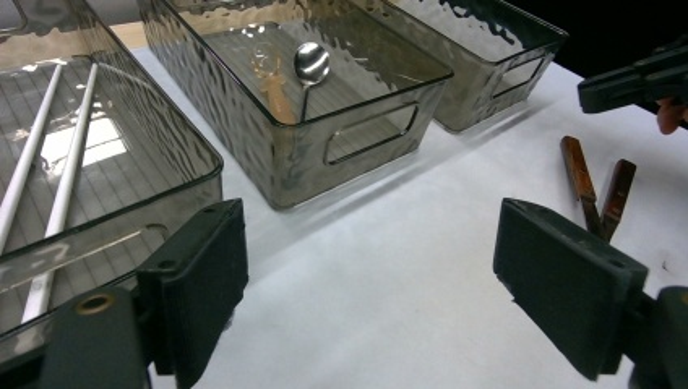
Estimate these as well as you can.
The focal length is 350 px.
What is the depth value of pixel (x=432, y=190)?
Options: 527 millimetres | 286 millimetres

286 millimetres

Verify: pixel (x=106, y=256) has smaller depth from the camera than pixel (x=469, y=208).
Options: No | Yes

Yes

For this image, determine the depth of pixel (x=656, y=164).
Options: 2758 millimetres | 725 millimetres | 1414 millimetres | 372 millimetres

372 millimetres

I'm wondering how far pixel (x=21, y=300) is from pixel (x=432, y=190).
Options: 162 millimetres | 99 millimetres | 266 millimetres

266 millimetres

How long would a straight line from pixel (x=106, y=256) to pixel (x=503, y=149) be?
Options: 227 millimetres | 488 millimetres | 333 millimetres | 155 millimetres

333 millimetres

